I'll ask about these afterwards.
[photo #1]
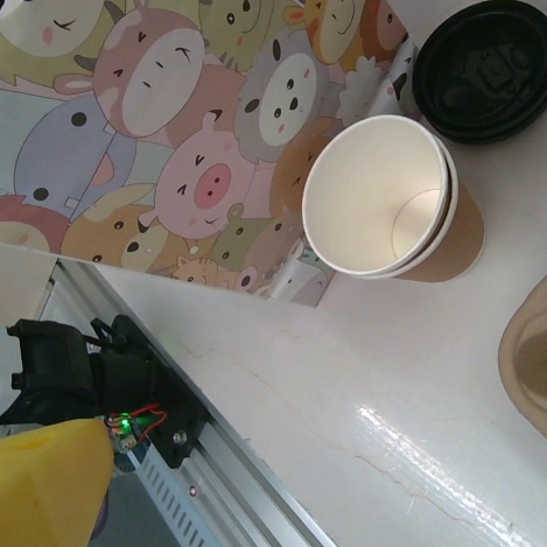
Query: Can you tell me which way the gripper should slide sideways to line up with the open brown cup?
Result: right
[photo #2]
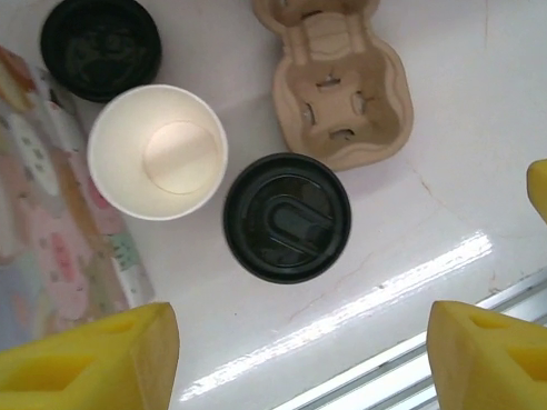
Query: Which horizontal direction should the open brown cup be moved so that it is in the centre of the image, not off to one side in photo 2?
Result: right
